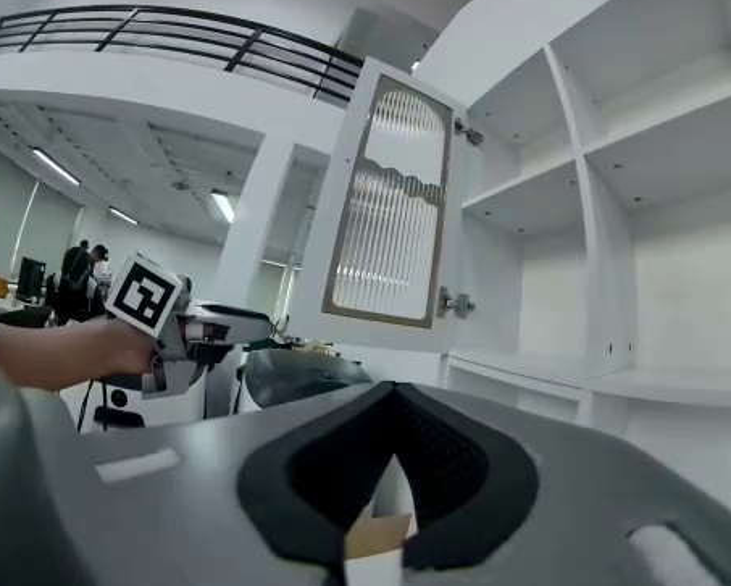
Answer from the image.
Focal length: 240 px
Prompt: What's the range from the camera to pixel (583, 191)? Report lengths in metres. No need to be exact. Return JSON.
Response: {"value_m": 0.23}

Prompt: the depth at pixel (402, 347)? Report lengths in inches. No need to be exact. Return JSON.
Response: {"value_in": 17}

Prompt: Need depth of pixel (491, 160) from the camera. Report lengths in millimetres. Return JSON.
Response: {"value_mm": 533}

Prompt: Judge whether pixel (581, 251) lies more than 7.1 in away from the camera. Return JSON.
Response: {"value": true}

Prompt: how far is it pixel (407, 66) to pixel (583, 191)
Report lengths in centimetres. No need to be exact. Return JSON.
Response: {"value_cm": 371}

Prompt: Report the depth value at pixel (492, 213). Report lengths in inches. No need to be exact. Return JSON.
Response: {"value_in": 19}

